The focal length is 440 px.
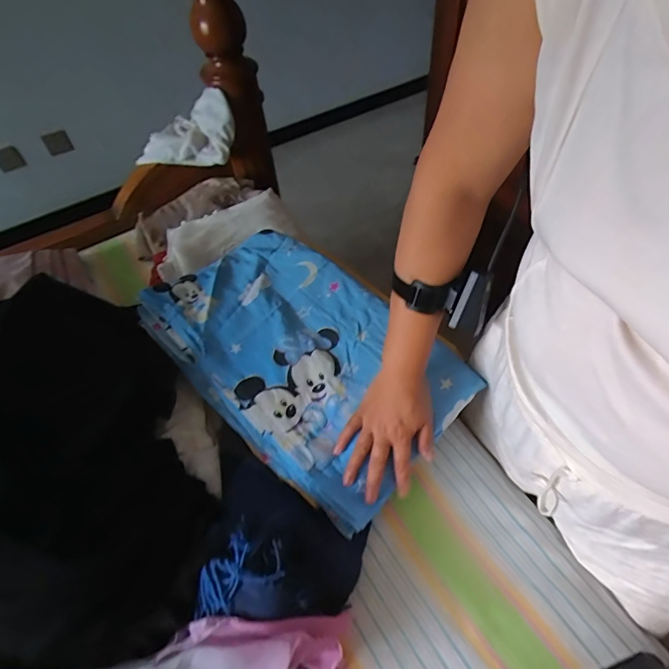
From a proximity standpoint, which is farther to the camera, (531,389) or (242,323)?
(242,323)

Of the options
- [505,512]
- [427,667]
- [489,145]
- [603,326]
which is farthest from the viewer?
[505,512]

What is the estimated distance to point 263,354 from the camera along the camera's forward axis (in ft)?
2.096

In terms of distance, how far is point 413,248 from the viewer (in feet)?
1.504

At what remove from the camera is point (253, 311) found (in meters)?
0.690

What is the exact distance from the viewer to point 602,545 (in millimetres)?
457

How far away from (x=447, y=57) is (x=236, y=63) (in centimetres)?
58.8

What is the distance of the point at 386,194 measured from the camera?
2.062 meters

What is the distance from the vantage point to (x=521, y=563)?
0.556 m

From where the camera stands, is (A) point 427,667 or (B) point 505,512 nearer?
(A) point 427,667

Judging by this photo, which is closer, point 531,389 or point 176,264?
point 531,389

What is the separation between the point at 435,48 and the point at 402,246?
0.988 m

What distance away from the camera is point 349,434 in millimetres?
565

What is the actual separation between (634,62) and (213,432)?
23.60 inches

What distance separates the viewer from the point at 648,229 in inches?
9.03

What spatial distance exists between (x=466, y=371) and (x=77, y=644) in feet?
1.729

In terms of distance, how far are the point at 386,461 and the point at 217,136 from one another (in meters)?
0.760

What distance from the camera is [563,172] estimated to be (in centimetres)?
26.6

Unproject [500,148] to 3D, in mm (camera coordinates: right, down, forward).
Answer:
(132, -148, 347)

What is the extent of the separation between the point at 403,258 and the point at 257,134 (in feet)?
2.407

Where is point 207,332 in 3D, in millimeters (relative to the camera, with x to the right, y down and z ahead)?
(-192, -3, 659)

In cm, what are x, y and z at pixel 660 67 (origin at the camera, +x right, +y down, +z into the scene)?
(14.8, -12.1, 19.9)

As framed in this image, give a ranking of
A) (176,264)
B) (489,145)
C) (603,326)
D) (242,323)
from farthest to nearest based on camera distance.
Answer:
(176,264) > (242,323) > (489,145) > (603,326)
